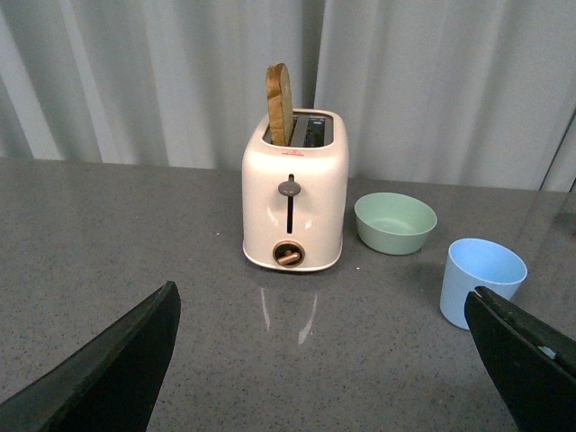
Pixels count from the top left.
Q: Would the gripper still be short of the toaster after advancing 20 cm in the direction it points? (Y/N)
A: Y
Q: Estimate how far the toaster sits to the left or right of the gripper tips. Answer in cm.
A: 0.1 cm to the left
